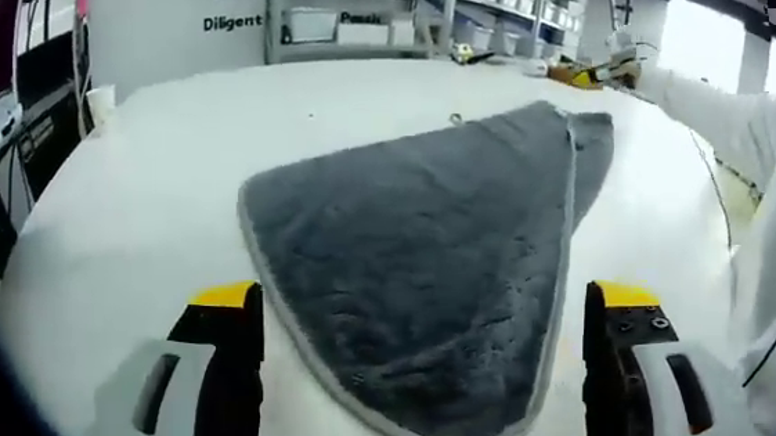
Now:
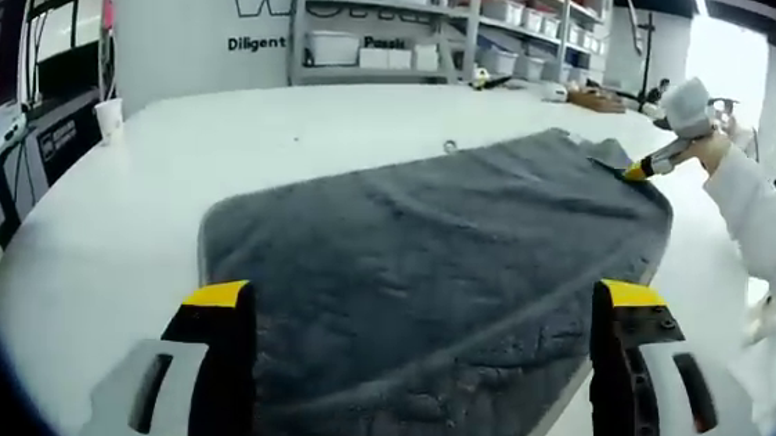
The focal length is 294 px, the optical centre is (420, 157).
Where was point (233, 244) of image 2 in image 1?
[284, 215]
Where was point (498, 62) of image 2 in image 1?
[474, 37]
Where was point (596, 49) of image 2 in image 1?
[571, 25]
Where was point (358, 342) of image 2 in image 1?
[444, 290]
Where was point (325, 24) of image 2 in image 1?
[302, 0]
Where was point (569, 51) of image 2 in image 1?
[543, 27]
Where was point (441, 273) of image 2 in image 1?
[489, 226]
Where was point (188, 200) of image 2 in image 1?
[215, 180]
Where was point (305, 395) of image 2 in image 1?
[415, 345]
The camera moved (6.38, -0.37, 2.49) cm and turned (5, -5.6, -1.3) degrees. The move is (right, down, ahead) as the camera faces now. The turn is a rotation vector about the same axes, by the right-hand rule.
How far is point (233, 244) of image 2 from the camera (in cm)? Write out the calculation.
In image 1: (284, 215)
Lens distortion: too large to triangulate
Depth: about 19.4 cm
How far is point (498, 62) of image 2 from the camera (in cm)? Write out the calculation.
In image 1: (474, 37)
Lens distortion: too large to triangulate
Depth: about 295.3 cm
